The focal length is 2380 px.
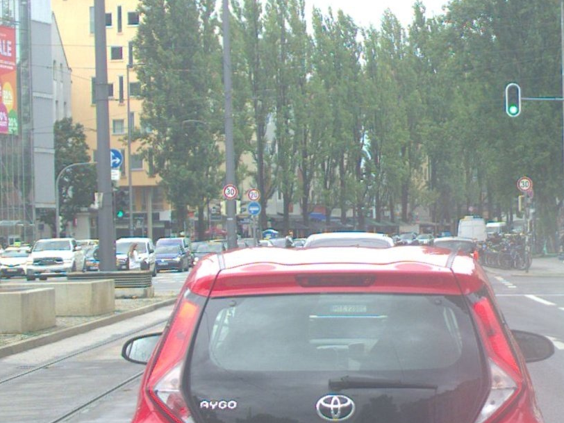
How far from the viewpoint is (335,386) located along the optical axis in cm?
814

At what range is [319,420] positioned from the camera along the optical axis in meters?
8.15

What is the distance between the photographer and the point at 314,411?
810 cm

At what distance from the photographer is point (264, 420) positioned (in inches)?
320

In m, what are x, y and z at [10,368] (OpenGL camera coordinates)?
(-3.16, -1.82, -27.95)

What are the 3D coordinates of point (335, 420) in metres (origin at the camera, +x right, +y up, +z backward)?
(0.18, -0.71, -8.13)

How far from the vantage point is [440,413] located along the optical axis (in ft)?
26.7

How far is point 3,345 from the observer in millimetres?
31677

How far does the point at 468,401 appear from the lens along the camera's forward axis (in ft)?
27.1

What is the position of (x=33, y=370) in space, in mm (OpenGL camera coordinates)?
(-2902, -1852, -28035)

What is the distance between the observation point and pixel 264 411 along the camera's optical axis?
26.7ft

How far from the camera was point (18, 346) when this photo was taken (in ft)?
104
